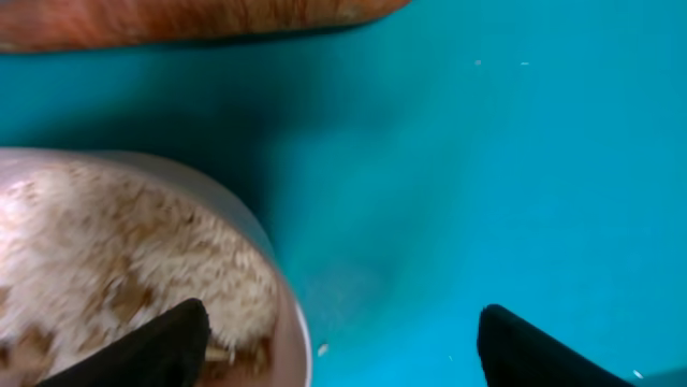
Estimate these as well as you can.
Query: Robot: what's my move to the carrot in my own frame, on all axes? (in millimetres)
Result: 74 millimetres left, 72 millimetres up, 25 millimetres forward
